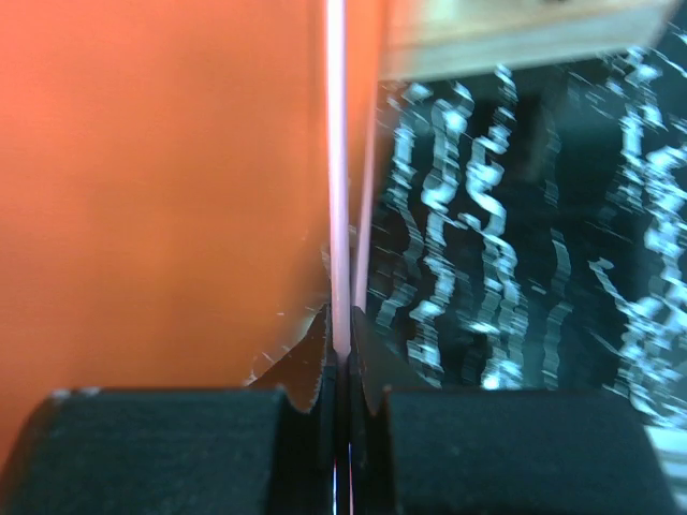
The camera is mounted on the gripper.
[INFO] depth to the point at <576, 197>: 35 cm.
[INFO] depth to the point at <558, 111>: 36 cm.
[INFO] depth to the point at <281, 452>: 4 cm.
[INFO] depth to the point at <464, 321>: 35 cm.
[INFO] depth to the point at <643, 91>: 35 cm.
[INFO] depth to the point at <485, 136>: 38 cm.
